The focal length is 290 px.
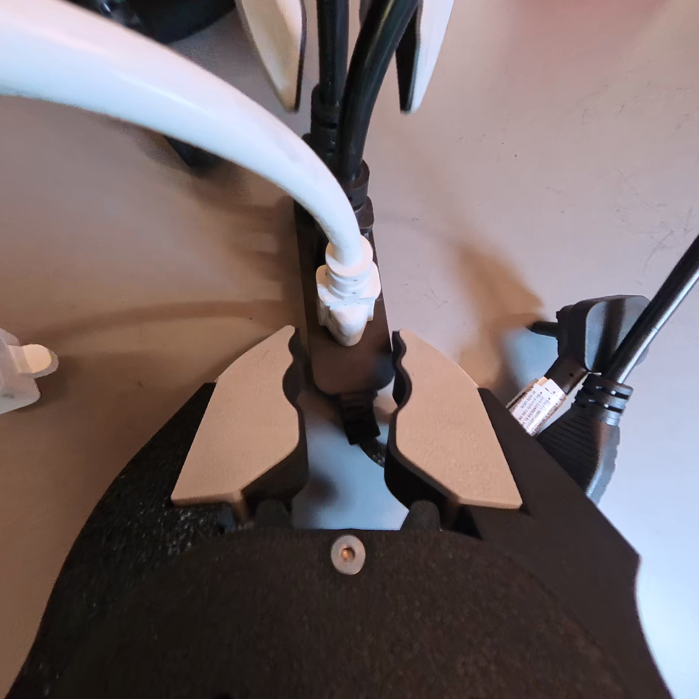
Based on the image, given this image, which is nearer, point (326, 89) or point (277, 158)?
point (277, 158)

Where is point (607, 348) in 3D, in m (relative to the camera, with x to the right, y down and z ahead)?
(0.117, 0.000, 0.133)

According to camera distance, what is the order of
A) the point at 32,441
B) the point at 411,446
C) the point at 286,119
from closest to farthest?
the point at 411,446
the point at 32,441
the point at 286,119

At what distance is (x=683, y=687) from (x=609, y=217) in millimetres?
258

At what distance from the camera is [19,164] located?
16.3 centimetres

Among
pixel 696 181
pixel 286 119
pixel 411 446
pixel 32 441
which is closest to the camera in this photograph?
pixel 411 446

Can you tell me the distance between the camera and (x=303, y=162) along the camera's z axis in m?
0.06

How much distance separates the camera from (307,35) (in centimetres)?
20.2

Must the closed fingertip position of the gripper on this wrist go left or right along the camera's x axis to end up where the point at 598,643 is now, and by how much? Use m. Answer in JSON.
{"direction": "right", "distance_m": 0.037}

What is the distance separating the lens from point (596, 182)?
0.20m

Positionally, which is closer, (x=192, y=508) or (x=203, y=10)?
(x=192, y=508)

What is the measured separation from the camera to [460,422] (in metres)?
0.08

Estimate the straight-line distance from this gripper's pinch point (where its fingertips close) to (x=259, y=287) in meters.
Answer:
0.06

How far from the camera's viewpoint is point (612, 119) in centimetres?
21.5

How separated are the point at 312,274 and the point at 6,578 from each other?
0.19 meters

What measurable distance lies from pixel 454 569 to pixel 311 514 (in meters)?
0.11

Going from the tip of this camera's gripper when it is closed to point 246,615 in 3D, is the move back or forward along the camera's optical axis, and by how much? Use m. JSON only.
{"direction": "back", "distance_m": 0.101}

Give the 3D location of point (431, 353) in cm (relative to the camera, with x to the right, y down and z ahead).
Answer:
(3.0, 0.2, 10.8)

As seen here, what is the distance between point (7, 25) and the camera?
0.03 m

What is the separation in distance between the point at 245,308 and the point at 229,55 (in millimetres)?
175

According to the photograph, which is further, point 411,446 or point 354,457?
point 354,457

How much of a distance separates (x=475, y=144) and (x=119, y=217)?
0.23 m

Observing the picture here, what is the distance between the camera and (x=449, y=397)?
0.288ft

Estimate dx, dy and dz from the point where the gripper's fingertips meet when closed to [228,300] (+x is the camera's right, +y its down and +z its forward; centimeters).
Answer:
(-6.6, -1.8, 1.5)

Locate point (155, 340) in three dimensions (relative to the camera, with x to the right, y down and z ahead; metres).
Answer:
(-0.100, -0.004, 0.151)

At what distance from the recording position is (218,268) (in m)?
0.16

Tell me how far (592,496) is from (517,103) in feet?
0.83
